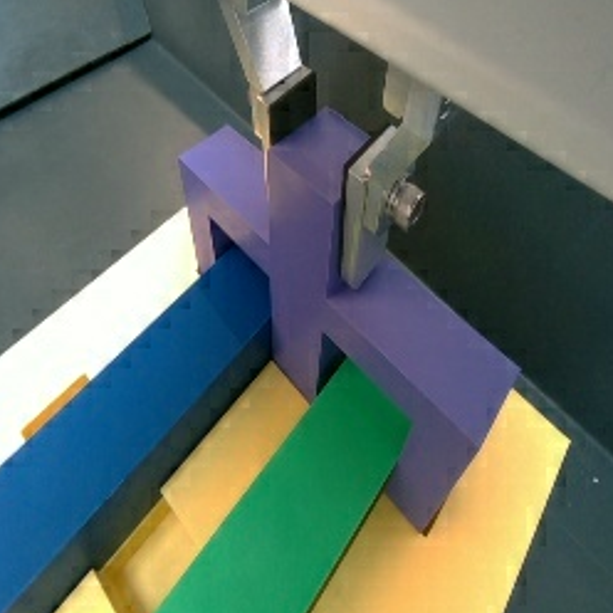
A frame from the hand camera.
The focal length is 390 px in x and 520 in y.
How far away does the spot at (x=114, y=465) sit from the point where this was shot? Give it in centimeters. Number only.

14.5

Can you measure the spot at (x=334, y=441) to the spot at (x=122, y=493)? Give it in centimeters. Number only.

8.4

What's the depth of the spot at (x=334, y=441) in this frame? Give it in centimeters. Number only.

15.6

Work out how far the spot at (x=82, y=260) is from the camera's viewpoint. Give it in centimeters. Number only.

28.6

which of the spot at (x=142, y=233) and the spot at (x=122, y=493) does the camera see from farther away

spot at (x=142, y=233)

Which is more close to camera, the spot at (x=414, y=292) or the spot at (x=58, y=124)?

spot at (x=414, y=292)

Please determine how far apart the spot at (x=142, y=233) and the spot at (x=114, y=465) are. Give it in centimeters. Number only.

18.8

